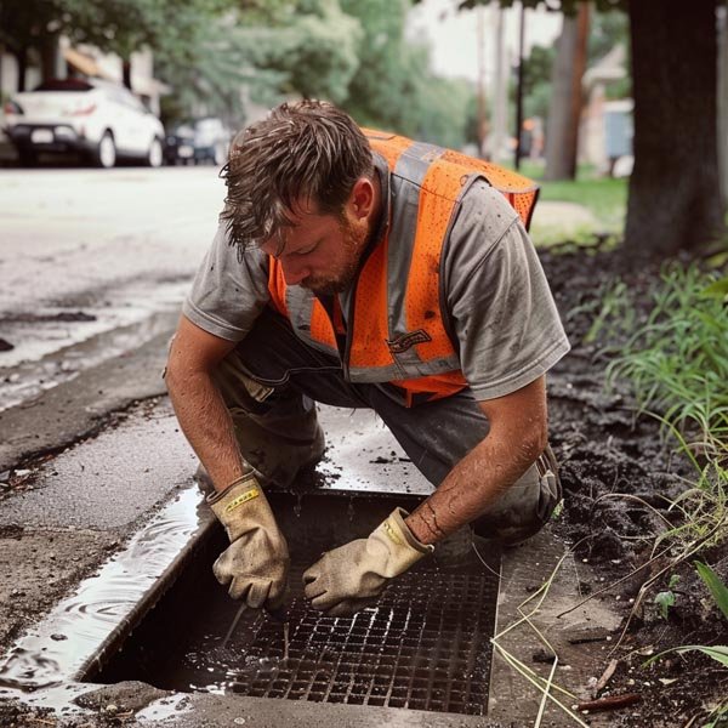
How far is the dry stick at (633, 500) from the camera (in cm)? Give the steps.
Endpoints: (596, 499), (672, 524)
Physical size: about 21.6 cm
Size in the image = sqrt((672 - 596)^2 + (524 - 499)^2) = 80 px
Focal length: about 1090 px
Distance from the camera = focal length * physical size / size in the image = 1090 * 21.6 / 80 = 294.3 cm
